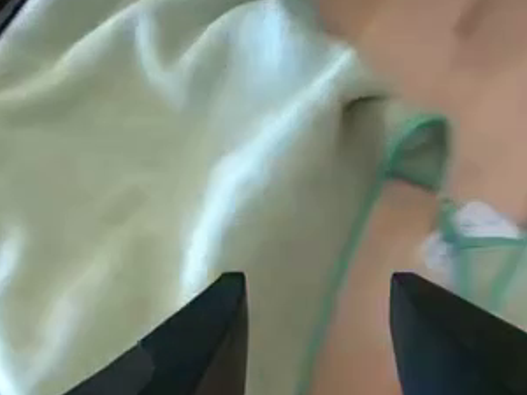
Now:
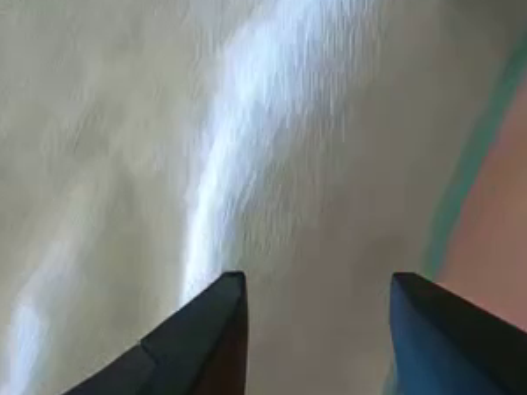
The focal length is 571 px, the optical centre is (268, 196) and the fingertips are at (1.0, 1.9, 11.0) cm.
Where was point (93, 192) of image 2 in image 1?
[117, 243]
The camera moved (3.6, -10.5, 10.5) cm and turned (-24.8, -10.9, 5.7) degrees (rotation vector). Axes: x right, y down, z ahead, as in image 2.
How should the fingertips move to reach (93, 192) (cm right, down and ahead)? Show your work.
Same point in image 1: (117, 243)
Lens distortion: small
Without the rotation = (117, 243) rotated by (24.8, 10.9, -5.7) degrees = (218, -1)
Disparity in y = -1 - 192 = -193 px
Pixels from centre = -1 - 196 = -197 px
Depth = (focal length × move down - pixels from centre × move ahead) / disparity = (571 × (-10.5) - (-197) × 10.5) / (-193) = (-5995.5 - (-2068.5)) / (-193) = -3927 / (-193) = 20.3 cm
Right of the camera = (x - centre x) × depth / focal length = (93 - 268) × 20.3 / 571 = -6.2 cm
Down from the camera = (y - centre y) × depth / focal length = (192 - 196) × 20.3 / 571 = -0.1 cm
Offset = (right, down, depth) - fingertips = (-6.2, -0.1, 20.3) - (1.0, 1.9, 11.0) = (-7.2, -2.0, 9.3) cm
If I closed now, would that point be between the fingertips? no
